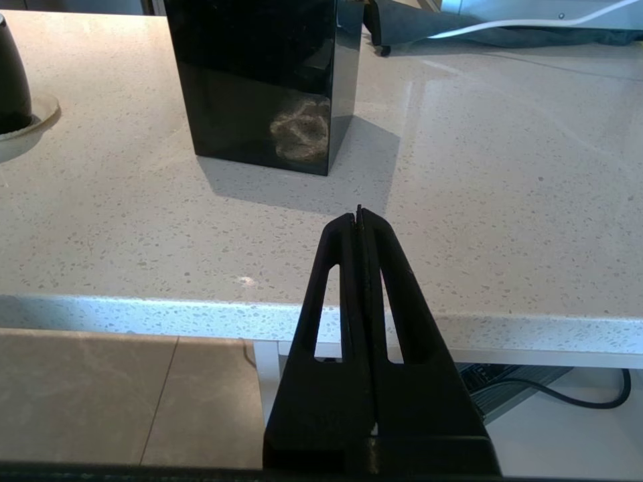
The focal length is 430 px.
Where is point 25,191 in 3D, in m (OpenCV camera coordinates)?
(-0.240, -0.040, 0.346)

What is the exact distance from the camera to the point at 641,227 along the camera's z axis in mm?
344

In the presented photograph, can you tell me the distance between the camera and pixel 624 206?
0.364 metres

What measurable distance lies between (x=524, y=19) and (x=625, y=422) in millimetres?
1046

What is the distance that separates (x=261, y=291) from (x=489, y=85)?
0.405m

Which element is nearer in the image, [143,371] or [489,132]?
[489,132]

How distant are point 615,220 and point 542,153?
0.099 meters

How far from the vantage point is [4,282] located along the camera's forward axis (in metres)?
0.279

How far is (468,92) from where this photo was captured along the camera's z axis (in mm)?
501

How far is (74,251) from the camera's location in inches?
11.79

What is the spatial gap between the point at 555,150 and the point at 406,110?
0.502 ft

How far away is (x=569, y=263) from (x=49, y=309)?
361 millimetres

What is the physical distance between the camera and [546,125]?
454 mm

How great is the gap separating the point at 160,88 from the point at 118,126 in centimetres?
8.7

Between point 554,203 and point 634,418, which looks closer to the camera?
point 554,203

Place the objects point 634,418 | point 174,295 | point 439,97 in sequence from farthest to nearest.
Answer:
point 634,418 → point 439,97 → point 174,295

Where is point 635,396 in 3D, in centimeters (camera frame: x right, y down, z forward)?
(82.8, 41.2, 112.7)

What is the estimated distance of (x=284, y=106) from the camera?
0.346 metres

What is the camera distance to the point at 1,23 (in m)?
0.376

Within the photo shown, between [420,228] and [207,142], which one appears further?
[207,142]

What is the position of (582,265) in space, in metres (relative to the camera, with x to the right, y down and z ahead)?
(0.188, 0.018, 0.309)

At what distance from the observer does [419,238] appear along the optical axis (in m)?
0.322

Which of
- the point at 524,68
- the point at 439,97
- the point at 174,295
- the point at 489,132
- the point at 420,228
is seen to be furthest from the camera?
the point at 524,68
